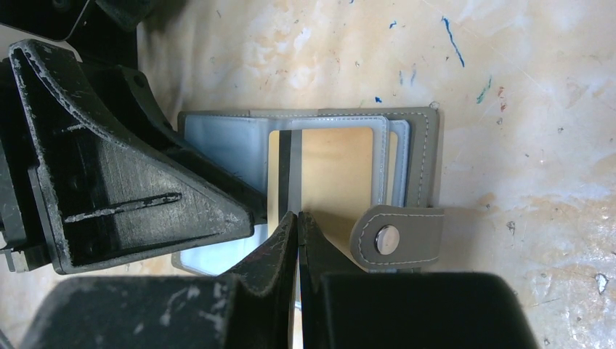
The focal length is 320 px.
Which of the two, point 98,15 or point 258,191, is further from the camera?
point 98,15

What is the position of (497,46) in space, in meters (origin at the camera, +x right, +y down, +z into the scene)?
(0.075, -0.052, 0.123)

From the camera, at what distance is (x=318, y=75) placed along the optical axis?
0.545ft

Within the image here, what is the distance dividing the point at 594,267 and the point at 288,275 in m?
0.104

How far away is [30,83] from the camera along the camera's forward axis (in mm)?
129

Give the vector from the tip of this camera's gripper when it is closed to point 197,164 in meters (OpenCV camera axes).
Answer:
(-0.054, -0.027, 0.017)

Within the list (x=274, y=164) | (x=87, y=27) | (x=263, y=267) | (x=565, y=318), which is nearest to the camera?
(x=263, y=267)

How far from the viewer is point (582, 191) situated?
10.8cm

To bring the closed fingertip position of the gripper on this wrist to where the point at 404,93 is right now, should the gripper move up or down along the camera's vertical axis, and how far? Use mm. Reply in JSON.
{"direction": "up", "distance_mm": 58}

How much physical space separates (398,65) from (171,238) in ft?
0.428

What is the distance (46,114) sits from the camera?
132mm

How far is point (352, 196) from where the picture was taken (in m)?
0.146

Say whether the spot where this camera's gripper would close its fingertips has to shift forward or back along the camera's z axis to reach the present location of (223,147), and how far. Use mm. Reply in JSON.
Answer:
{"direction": "forward", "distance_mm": 37}

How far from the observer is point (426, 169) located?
0.442 feet

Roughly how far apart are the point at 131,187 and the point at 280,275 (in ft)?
0.326

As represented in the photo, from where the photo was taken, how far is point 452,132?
131 millimetres

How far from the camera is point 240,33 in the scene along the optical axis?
7.79 inches

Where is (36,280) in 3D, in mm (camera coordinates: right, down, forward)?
(-304, 116, 348)

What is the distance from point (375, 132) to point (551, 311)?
9.4 centimetres

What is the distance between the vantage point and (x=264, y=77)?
0.186 m

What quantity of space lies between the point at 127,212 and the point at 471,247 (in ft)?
0.489

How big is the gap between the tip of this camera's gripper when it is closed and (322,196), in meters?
0.016

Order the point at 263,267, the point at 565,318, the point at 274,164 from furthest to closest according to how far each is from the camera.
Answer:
the point at 274,164 → the point at 565,318 → the point at 263,267

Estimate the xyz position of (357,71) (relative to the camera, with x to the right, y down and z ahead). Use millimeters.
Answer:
(24, -52, 155)

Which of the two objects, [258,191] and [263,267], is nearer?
[263,267]

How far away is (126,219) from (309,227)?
0.086m

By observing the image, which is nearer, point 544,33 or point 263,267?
point 263,267
